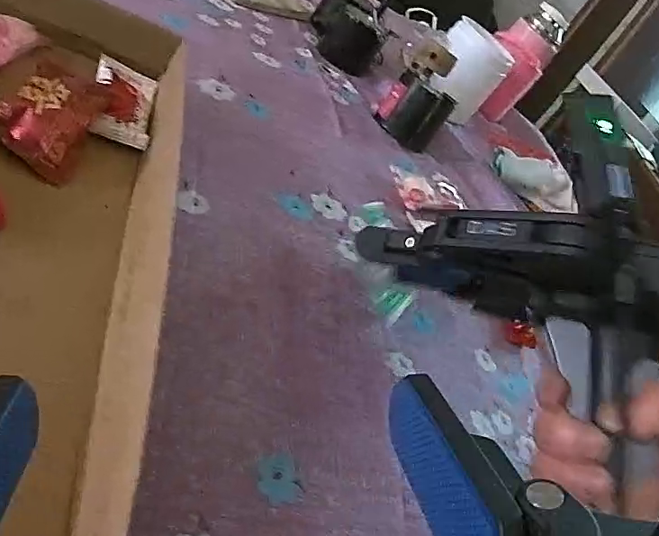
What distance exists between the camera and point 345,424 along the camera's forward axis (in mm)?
245

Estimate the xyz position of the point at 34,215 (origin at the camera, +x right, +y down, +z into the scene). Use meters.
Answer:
(-0.119, -0.021, 0.203)

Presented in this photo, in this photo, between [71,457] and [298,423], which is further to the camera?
[298,423]

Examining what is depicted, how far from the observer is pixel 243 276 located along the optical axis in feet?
0.868

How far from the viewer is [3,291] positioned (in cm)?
17.4

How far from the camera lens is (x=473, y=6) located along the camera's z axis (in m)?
1.594

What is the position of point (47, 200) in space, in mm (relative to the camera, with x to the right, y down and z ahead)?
(-118, -28, 212)

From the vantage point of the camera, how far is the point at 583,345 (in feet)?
0.747

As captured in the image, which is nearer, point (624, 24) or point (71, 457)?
point (71, 457)

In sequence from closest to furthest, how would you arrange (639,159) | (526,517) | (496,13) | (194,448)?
(526,517) < (194,448) < (639,159) < (496,13)

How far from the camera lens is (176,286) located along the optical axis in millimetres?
233

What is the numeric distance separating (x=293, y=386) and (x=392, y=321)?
3.70 inches

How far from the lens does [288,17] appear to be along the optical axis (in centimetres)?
53.9

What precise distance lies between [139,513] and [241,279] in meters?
0.126

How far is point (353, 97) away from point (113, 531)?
42.4cm

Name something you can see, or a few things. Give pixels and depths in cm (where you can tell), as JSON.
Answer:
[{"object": "pink bottle", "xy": [514, 75]}, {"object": "black cup", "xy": [420, 111], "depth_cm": 46.2}, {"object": "shallow cardboard tray", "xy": [139, 274], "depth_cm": 19.7}]

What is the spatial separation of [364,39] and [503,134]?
27.5 centimetres

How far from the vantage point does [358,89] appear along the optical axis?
51.2cm
